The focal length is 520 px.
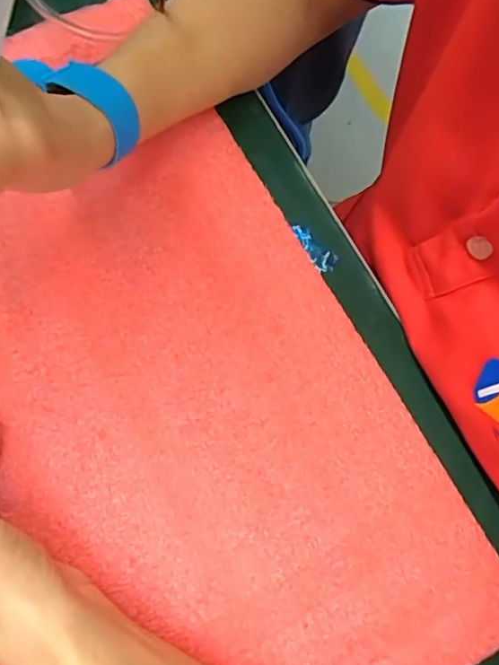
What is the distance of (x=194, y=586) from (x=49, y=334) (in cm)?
14.1

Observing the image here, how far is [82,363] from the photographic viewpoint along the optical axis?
25.9cm

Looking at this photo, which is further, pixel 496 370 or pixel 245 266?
pixel 245 266

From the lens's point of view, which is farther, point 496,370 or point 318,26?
point 318,26

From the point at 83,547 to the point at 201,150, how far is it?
22.0 cm

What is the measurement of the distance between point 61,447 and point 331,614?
14.8 cm

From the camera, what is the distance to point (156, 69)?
0.240 m

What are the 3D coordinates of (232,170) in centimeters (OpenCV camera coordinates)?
(-1.1, -9.2, 29.5)

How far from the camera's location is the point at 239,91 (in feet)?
0.996

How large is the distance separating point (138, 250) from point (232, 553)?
16.0cm

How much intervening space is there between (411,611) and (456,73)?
237 millimetres

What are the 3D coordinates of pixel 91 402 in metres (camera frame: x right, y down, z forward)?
(-0.080, 0.035, 0.255)

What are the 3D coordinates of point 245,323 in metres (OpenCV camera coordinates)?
(-0.003, -0.005, 0.272)

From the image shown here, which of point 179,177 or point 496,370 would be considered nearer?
point 496,370

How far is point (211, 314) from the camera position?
0.271m

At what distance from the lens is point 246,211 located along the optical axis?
288 millimetres

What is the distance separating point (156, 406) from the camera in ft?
0.845

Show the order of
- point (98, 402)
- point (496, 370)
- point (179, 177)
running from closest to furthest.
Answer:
point (496, 370)
point (98, 402)
point (179, 177)

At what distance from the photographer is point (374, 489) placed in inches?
10.11

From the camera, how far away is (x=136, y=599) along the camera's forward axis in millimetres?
236

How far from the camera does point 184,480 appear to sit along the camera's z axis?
0.250 metres

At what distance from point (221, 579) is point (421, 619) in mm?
93

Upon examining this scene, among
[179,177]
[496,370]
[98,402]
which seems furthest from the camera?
[179,177]
